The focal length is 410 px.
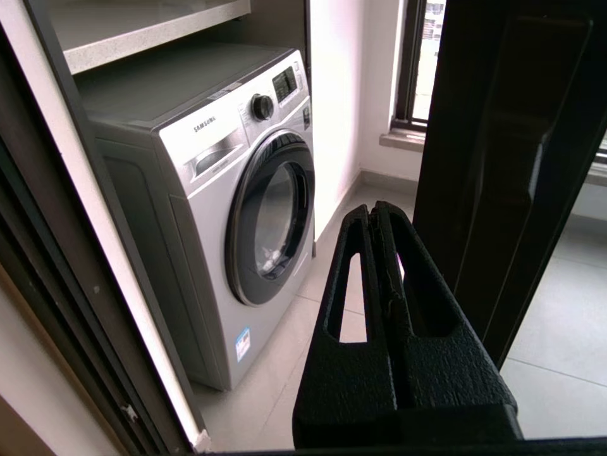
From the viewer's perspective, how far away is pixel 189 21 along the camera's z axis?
94.3cm

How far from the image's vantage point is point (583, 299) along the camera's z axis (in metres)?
1.437

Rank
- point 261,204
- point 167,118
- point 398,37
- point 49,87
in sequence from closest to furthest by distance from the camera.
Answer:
1. point 49,87
2. point 167,118
3. point 261,204
4. point 398,37

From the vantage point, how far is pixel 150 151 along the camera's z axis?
75.4 cm

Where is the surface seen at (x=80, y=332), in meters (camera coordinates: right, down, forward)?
(-0.329, 0.155, 0.629)

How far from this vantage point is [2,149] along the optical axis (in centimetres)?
46.9

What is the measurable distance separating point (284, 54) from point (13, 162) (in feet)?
2.524

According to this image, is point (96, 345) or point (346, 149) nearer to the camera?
point (96, 345)

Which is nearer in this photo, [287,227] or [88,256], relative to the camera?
[88,256]

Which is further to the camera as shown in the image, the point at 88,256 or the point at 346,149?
the point at 346,149

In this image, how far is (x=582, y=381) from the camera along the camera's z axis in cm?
120.5

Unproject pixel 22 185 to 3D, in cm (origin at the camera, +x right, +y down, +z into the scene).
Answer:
(-32.6, -4.9, 50.0)

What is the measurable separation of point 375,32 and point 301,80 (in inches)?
29.35

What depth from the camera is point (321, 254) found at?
1721 millimetres

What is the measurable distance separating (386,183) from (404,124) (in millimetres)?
311

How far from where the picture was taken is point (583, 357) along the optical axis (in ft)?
4.153

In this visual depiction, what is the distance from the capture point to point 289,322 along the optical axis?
1457 mm

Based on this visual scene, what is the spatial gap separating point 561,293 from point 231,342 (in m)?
1.237

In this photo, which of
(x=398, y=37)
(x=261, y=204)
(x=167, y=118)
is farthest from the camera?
(x=398, y=37)

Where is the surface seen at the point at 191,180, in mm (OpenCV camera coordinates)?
(-210, -88, 792)

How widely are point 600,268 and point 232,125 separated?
1.564 meters

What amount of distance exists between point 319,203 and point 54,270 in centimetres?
117.6

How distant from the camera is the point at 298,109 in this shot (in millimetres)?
1157
